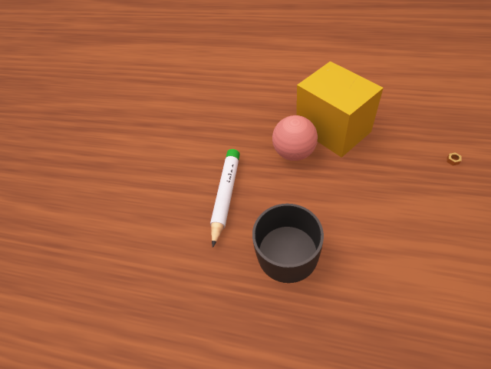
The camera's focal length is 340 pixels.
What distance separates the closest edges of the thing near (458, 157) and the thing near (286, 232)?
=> 0.139 metres.
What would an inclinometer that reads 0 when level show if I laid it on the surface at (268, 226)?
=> 87°.
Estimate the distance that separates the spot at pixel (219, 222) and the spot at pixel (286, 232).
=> 0.053 metres.
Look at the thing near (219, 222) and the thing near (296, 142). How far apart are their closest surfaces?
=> 0.033 metres.
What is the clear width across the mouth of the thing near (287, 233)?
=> 0.045 metres.
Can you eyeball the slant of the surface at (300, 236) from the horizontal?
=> 0°.
